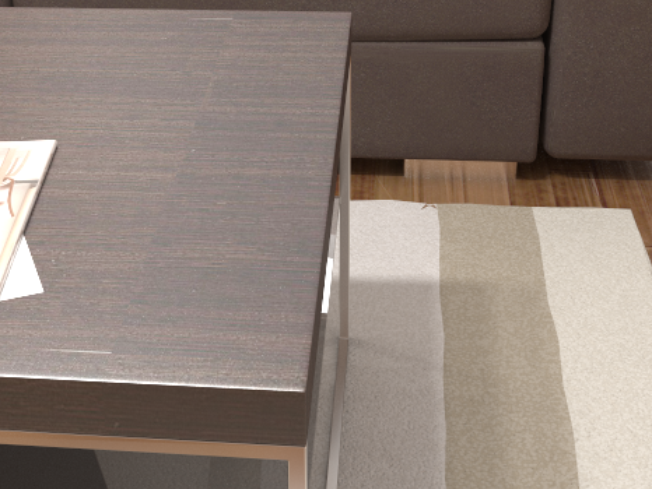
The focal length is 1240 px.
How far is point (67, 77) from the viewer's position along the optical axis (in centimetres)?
153

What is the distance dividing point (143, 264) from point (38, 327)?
0.42ft

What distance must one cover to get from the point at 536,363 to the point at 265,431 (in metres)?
1.00

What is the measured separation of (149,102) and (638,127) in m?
1.22

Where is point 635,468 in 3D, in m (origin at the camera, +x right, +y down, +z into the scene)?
(0.42, 0.30, 1.75)

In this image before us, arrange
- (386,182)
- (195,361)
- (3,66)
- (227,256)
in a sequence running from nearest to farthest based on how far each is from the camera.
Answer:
(195,361) < (227,256) < (3,66) < (386,182)

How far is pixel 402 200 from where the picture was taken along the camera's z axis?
94.8 inches

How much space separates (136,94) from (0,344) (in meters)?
0.52

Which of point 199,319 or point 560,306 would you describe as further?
point 560,306

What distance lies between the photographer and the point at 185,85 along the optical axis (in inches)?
59.2

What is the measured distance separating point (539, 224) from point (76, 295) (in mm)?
1371

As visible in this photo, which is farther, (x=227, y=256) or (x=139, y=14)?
(x=139, y=14)

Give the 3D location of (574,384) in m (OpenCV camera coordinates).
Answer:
(0.37, 0.21, 1.91)

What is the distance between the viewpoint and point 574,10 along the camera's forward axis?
7.43 feet

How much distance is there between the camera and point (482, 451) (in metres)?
1.78

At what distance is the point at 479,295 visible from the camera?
211 centimetres

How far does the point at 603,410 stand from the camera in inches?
73.1

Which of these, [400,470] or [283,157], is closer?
[283,157]

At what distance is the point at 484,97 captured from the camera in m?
2.36

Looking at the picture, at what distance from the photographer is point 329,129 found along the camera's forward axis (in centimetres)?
140

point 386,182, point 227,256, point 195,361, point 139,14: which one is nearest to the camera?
point 195,361

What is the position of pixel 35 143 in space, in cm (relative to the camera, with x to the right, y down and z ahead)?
(-32, -11, 135)

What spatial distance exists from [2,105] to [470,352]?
0.87m
